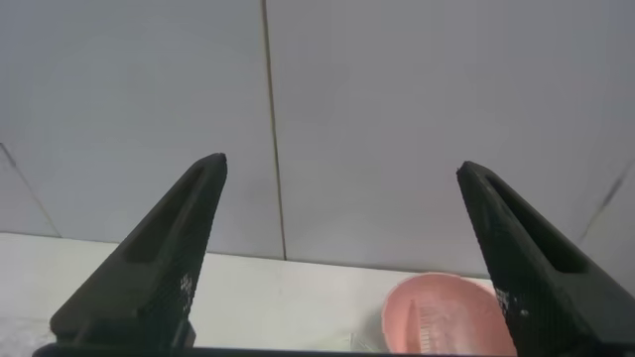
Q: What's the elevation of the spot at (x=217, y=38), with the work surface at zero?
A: approximately 328 mm
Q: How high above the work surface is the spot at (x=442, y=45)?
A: approximately 322 mm
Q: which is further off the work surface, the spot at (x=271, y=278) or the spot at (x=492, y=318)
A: the spot at (x=492, y=318)
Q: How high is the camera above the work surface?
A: approximately 394 mm
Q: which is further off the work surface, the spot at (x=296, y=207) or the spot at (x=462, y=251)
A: the spot at (x=296, y=207)
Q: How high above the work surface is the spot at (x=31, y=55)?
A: approximately 310 mm
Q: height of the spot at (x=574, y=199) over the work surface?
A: approximately 146 mm
